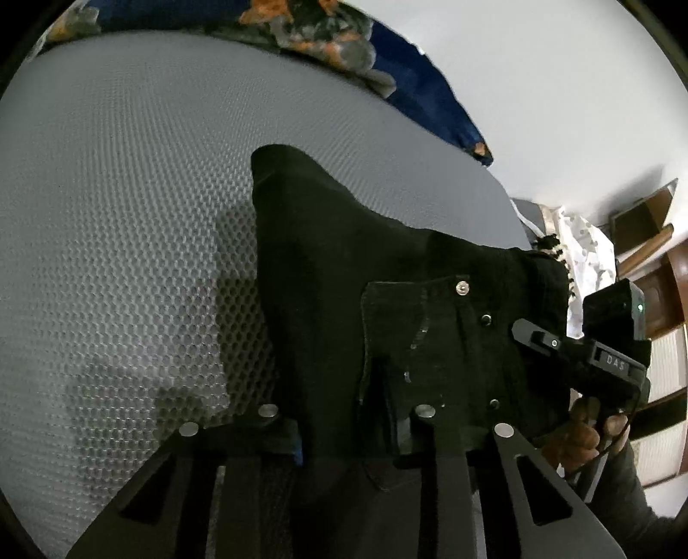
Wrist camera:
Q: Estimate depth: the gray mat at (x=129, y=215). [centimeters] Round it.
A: 12 cm
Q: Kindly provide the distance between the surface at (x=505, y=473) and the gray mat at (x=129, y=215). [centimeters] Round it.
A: 21 cm
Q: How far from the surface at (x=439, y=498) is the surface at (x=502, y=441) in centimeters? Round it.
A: 3 cm
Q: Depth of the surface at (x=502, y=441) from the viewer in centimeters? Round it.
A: 6 cm
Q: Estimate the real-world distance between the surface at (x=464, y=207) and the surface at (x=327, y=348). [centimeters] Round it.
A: 37 cm
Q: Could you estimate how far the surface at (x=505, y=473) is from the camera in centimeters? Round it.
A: 5 cm
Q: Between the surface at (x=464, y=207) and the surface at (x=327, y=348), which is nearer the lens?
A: The surface at (x=327, y=348)
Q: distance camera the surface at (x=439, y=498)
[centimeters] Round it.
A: 4 cm
